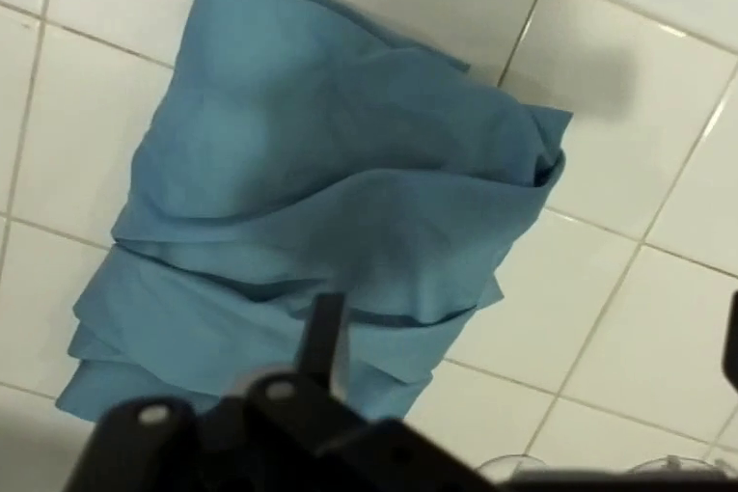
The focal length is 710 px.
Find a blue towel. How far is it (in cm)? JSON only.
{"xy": [328, 160], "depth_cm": 32.3}
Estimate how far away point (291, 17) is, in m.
0.306
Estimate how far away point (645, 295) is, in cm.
42.2
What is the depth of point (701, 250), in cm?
41.1
